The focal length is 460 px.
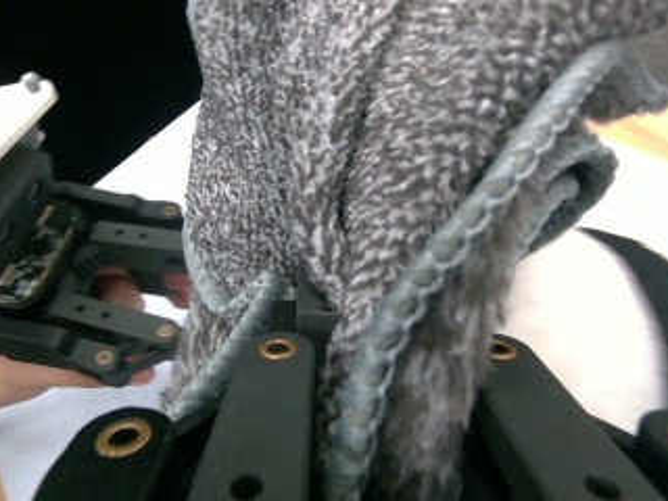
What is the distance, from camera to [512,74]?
0.06 metres

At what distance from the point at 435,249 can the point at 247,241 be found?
54mm

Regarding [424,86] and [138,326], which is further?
[138,326]

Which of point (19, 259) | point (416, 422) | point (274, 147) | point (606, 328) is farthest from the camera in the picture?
point (606, 328)

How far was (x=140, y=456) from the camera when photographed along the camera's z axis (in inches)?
2.17

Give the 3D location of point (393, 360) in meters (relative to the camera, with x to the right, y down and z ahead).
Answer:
(0.008, 0.015, 0.063)

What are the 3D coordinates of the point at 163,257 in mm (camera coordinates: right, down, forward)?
(-71, 3, 189)

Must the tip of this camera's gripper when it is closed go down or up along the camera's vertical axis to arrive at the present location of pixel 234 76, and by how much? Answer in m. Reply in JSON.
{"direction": "up", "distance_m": 0.043}

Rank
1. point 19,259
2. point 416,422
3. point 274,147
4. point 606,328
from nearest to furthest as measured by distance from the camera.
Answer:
1. point 416,422
2. point 274,147
3. point 19,259
4. point 606,328

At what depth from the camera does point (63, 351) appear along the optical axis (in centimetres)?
15.9

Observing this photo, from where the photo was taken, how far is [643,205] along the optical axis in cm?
31.1

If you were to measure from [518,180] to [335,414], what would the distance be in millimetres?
42

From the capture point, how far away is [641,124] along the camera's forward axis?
0.37 m

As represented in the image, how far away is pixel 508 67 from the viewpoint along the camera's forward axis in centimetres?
6.4

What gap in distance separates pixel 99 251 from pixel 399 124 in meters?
0.16

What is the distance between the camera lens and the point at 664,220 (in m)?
0.30

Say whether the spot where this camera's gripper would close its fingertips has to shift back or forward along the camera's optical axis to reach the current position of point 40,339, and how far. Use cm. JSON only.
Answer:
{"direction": "forward", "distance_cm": 4.5}

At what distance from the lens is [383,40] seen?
0.238 feet

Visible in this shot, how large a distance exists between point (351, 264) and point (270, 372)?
0.83 inches

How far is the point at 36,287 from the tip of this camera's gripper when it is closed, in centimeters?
12.3

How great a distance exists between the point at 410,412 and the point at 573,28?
5.8 cm

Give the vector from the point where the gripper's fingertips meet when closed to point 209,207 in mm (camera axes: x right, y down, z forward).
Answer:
(-37, -17, 1)

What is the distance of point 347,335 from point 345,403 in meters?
0.01

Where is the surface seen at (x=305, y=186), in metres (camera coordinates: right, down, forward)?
(-0.005, -0.011, 0.077)

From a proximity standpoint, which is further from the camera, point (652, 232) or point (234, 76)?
point (652, 232)

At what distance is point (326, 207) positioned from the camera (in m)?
0.08

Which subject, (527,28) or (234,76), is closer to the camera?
(527,28)
